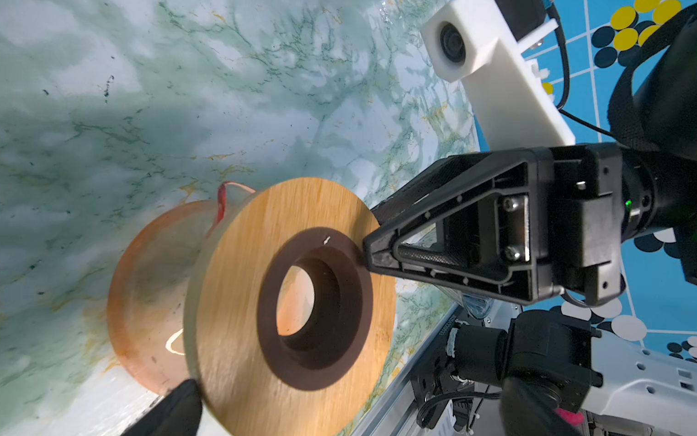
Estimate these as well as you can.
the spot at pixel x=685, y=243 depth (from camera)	0.181 m
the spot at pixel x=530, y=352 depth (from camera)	0.320 m
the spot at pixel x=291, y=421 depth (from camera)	0.110 m
